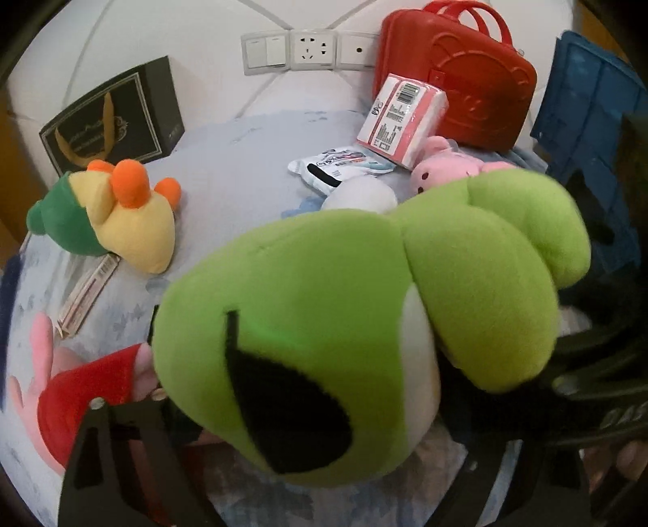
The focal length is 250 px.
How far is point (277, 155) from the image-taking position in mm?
311

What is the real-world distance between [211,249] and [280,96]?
357 mm

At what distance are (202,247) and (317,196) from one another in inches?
5.18

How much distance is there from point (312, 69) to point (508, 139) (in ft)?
1.292

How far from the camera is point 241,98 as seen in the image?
14.54 inches

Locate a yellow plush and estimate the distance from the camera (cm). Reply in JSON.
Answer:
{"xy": [134, 227], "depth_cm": 16.0}

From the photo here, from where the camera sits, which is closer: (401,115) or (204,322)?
(204,322)

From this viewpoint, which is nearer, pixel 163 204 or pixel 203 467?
pixel 203 467

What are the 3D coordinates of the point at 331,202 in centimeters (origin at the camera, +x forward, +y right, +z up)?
(18.2, 0.6, 5.4)

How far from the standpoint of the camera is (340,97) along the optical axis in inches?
15.78

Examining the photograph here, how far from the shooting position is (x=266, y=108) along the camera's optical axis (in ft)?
1.309

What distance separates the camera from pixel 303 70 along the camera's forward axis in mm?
343

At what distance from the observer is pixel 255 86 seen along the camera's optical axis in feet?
1.162

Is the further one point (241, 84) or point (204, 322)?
point (241, 84)

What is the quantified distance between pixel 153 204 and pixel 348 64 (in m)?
0.416

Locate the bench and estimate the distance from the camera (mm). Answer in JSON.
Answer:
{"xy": [227, 170], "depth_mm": 292}

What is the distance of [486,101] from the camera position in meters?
0.264

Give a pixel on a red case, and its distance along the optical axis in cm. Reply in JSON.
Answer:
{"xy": [458, 81], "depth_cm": 24.5}

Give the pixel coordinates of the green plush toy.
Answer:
(308,324)

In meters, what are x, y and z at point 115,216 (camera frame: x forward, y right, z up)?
(0.149, -0.173, 0.048)

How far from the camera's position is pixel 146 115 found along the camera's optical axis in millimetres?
253
